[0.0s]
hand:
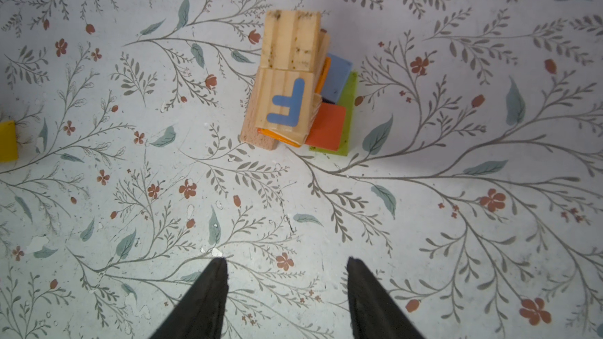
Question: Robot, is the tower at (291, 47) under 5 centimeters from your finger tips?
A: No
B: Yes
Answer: A: No

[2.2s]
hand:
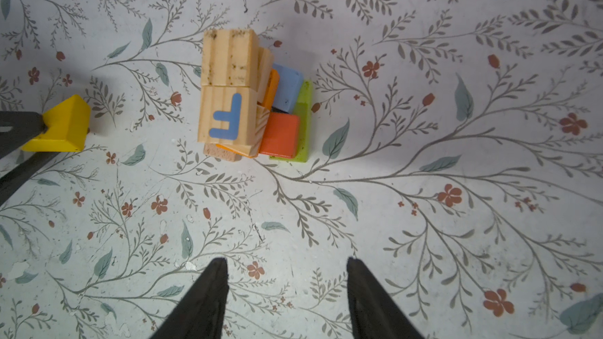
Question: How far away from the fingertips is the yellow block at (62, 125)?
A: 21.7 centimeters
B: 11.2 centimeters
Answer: A: 21.7 centimeters

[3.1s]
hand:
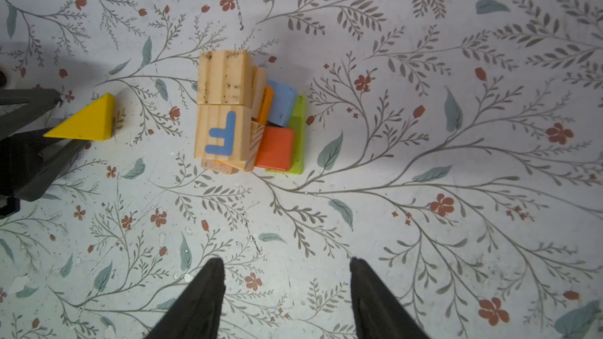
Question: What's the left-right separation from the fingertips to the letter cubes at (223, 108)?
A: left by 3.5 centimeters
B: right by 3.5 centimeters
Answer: A: left by 3.5 centimeters

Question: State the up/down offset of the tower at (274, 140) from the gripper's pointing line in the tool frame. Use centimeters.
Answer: Up by 1.2 centimeters.

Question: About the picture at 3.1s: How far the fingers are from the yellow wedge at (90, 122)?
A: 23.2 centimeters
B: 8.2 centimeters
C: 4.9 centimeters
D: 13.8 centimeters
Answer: A: 23.2 centimeters

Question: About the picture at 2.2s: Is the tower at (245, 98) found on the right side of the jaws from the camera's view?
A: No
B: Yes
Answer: A: No

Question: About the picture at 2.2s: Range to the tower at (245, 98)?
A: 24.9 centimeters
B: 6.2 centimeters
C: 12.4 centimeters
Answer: C: 12.4 centimeters

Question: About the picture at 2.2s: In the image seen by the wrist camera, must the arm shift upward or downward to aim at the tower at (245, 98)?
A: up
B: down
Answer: A: up

